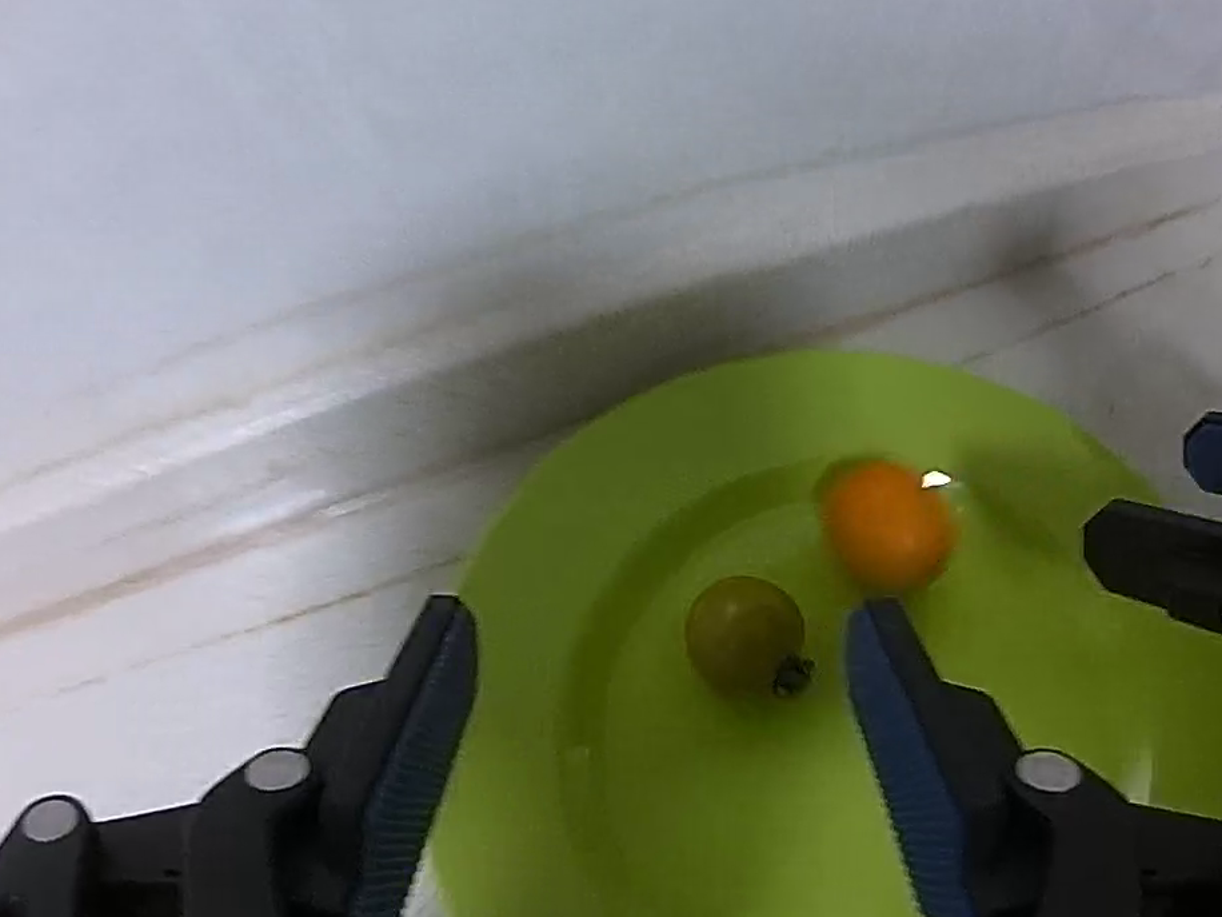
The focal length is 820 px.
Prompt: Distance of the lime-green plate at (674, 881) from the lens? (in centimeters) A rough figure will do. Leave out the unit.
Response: 17

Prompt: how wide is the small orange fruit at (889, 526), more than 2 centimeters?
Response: yes

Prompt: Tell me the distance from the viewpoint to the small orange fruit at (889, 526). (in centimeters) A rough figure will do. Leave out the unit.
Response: 20

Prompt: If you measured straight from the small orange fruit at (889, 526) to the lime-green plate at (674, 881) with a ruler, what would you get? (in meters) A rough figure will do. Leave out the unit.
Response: 0.10

